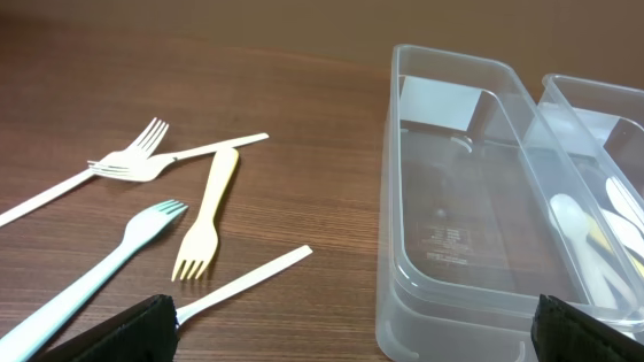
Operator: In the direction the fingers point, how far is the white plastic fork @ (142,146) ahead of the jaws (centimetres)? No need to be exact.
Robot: 26cm.
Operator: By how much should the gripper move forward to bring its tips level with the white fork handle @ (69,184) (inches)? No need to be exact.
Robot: 8in.
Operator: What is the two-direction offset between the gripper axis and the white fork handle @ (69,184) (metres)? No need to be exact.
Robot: Left: 0.24m / down: 0.07m.
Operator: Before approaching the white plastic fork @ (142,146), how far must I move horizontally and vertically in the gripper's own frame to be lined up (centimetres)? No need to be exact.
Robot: Left: 21cm / down: 5cm.
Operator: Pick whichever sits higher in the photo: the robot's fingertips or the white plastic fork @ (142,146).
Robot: The white plastic fork @ (142,146).
